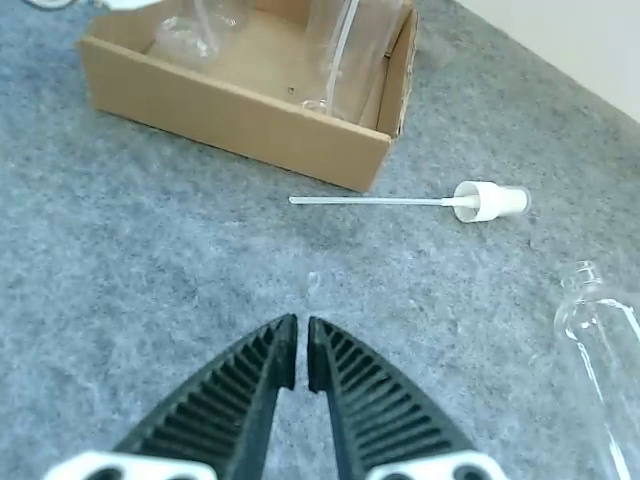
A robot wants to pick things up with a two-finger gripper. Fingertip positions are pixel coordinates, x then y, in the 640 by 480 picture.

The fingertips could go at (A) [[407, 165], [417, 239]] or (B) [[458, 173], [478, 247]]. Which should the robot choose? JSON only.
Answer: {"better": "B", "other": "misses"}

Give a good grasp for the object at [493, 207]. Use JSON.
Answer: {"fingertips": [[480, 167], [496, 259]]}

